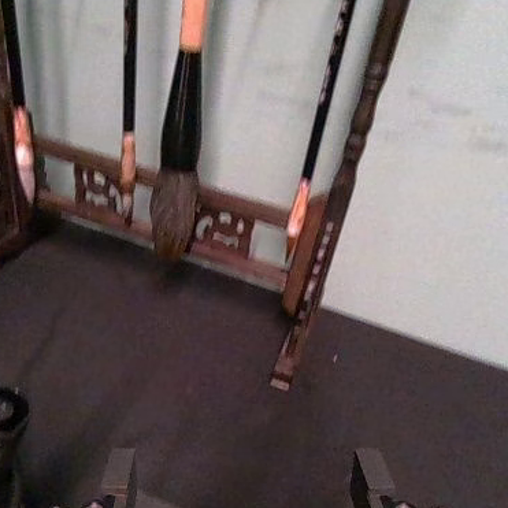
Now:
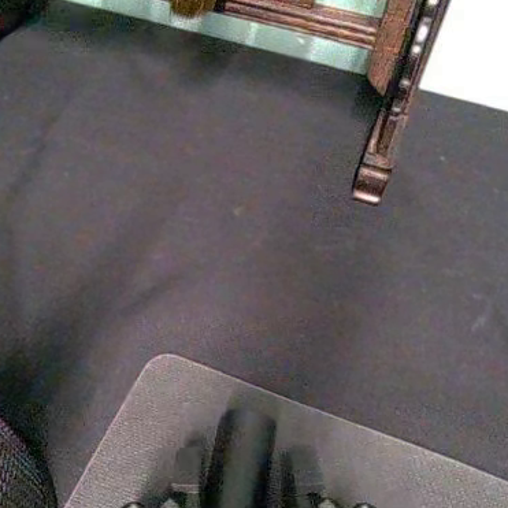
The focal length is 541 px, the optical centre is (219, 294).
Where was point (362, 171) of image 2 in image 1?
[276, 368]
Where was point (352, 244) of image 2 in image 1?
[267, 416]
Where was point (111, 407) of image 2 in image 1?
out of view
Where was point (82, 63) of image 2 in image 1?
[85, 272]
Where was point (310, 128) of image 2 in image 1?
[244, 331]
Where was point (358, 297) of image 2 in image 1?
[268, 454]
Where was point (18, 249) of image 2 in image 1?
[31, 407]
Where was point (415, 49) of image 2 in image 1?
[306, 295]
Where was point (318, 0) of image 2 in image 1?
[249, 257]
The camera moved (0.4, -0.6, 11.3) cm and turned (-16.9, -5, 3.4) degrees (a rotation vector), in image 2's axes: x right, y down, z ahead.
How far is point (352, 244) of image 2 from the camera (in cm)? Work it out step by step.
In image 1: (267, 416)
Lens distortion: small
Corrected for the turn = (267, 416) rotated by (16.9, 5, -3.4) degrees = (316, 250)
Disparity in x = 316 - 352 = -36 px
Pixels from centre = 316 - 219 = 97 px
Depth = (focal length * move right - pixels from centre * move ahead) / disparity = (541 * 0.4 - 97 * 11.3) / (-36) = (216.4 - 1096.1) / (-36) = -879.7 / (-36) = 24.4 cm
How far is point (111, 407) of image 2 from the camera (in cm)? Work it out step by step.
In image 1: out of view, so can't triangulate
Estimated depth ≈ 20.0 cm
